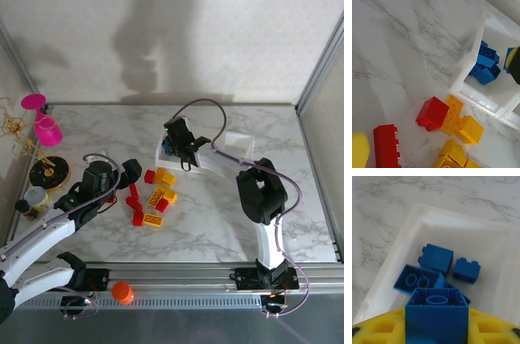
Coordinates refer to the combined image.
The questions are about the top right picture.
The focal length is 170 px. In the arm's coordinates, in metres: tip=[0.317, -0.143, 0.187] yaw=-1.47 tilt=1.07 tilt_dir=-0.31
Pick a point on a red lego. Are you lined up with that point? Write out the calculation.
Red lego: pixel (385, 157)
Going straight down, the gripper lands at: (383, 153)
Error right in the image: about 0.003 m
Error up in the image: about -0.005 m
Image right, in the arm's axes = (cos(yaw), sin(yaw)) = (cos(-1.47), sin(-1.47)) = (0.101, -0.995)
Image up, in the arm's axes = (-sin(yaw), cos(yaw)) = (0.995, 0.101)
Move = error right * image right + error up * image up = 0.003 * (0.101, -0.995) + (-0.005) * (0.995, 0.101) = (-0.005, -0.003) m
New position = tip + move = (0.317, -0.143) + (-0.005, -0.003) = (0.312, -0.146) m
Distance to move = sqrt((-0.005)^2 + (-0.003)^2) = 0.006 m
Lined up (within 0.02 m)? 0.006 < 0.02, so yes
